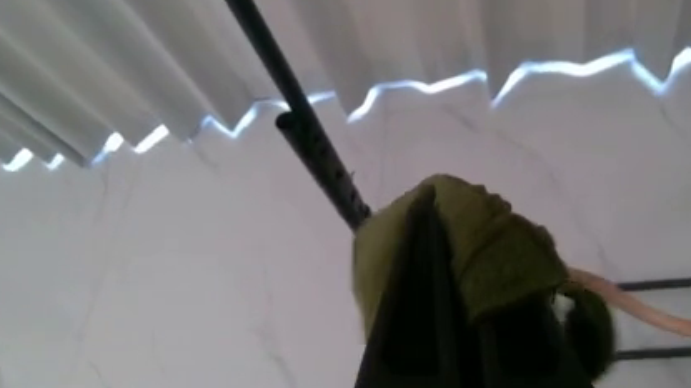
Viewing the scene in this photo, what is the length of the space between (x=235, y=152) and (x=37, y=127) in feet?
2.020

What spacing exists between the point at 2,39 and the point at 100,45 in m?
0.249

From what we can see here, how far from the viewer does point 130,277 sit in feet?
5.111

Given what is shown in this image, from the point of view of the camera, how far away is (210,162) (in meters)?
1.681

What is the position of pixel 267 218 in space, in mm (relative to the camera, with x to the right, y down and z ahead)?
(-208, 70, 1505)

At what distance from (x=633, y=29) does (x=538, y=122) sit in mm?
326

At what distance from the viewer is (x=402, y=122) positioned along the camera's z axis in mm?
1530

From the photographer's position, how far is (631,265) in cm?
110.5

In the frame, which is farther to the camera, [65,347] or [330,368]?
[65,347]

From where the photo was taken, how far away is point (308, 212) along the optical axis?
58.01 inches

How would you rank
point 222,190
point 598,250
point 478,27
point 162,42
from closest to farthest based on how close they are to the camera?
point 598,250
point 478,27
point 162,42
point 222,190

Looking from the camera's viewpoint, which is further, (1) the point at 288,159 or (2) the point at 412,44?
(1) the point at 288,159

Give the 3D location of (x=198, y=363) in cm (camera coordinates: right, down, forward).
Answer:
(-35.5, 42.0, 134.2)

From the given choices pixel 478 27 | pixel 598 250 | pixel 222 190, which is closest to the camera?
pixel 598 250

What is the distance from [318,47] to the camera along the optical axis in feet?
4.592

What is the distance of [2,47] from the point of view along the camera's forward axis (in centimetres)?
151.1

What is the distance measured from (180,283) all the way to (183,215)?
8.59 inches

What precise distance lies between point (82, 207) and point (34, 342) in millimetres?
425

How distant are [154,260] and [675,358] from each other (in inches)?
52.27

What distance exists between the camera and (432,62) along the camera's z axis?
1469 mm

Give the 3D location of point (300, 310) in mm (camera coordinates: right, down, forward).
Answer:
(-105, 287, 1323)

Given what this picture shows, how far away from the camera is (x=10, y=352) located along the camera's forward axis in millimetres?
1566

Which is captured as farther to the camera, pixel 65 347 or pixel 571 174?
pixel 65 347
